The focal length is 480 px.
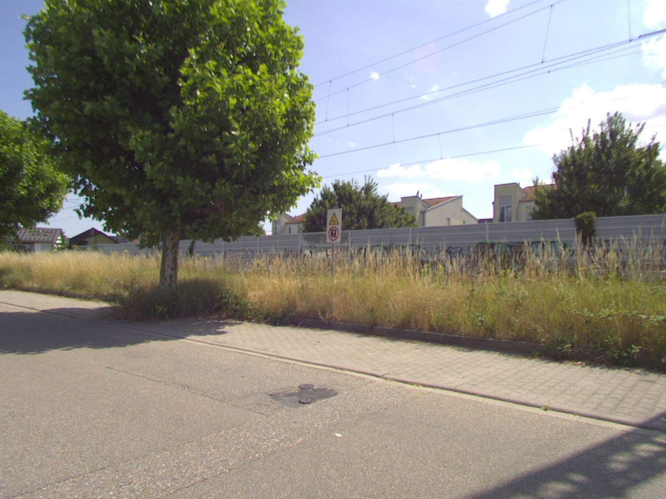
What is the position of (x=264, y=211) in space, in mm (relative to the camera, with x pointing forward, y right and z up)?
(11179, -1617, 876)

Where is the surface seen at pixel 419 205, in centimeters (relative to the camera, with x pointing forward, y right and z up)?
(5374, 965, 480)

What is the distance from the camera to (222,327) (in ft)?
35.3

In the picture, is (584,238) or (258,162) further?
(584,238)

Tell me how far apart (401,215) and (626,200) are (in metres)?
21.8

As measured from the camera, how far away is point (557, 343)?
285 inches

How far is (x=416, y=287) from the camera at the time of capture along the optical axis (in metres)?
9.78

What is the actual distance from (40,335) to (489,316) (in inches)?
346

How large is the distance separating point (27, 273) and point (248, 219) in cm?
1895

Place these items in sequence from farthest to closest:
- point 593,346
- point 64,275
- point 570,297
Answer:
point 64,275, point 570,297, point 593,346

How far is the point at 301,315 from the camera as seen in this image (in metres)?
10.5

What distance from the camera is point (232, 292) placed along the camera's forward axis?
12.3 meters

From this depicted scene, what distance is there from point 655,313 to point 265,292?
826 centimetres

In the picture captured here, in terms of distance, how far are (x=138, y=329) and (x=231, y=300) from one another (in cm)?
250

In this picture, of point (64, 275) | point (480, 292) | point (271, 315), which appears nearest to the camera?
point (480, 292)

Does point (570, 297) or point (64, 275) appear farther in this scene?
point (64, 275)

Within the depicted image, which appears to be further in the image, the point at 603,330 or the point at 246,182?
the point at 246,182

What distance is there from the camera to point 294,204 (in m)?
11.6

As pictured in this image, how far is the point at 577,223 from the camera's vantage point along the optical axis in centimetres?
2420

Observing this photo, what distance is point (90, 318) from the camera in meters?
12.4

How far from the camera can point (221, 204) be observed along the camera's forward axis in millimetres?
11657

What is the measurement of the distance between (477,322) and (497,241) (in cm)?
1984

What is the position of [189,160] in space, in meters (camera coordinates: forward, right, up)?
(10.20, -3.10, 1.87)
